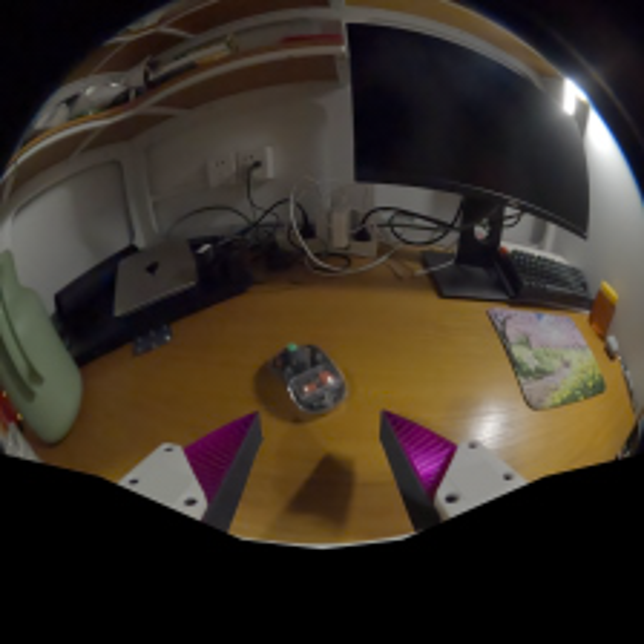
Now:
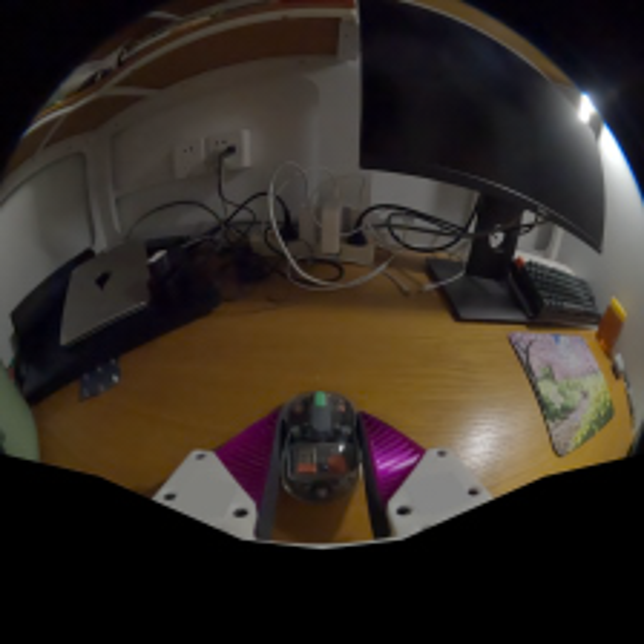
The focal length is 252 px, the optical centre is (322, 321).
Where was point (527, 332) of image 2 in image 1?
[508, 308]
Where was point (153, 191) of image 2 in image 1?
[189, 197]
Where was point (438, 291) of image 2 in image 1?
[428, 276]
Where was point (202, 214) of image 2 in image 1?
[234, 217]
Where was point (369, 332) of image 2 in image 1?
[366, 303]
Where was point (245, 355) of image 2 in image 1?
[273, 318]
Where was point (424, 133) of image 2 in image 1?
[401, 151]
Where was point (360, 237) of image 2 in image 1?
[365, 234]
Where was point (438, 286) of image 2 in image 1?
[428, 271]
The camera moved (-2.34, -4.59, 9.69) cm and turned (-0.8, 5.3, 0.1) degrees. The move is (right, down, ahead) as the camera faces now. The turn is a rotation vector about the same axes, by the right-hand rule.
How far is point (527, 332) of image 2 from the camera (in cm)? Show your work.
In image 1: (508, 308)
Lens distortion: too large to triangulate
Depth ~ 30.2 cm
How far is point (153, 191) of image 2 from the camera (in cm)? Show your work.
In image 1: (189, 197)
Lens distortion: too large to triangulate
Depth ~ 44.4 cm
